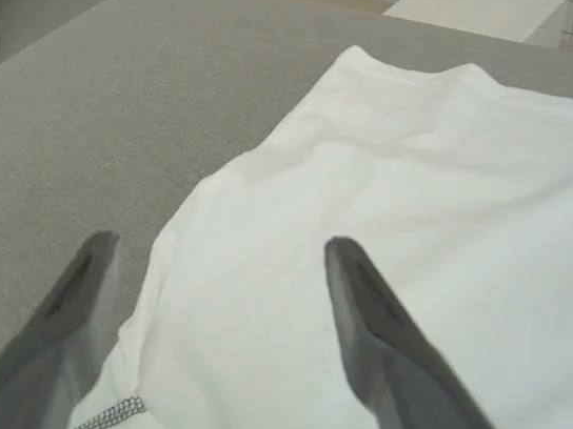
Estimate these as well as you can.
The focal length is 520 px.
What's the depth of the surface at column 237, row 237 in this frame in m? Round it.

0.28 m

Camera distance of the surface at column 290, row 193 in m? Round it.

0.30 m

Is the surface at column 42, row 354 less than 0.15 m from the camera? Return a boolean.

true

How much farther from the viewer is the surface at column 236, row 167 than the surface at column 183, row 406 in m? Round it.

0.08 m

Report the point-to-point distance between the surface at column 42, row 354 and the surface at column 183, row 406. Give it in m. Round it.

0.17 m

What is the depth value of the surface at column 445, row 290 in m? Round it.

0.25 m

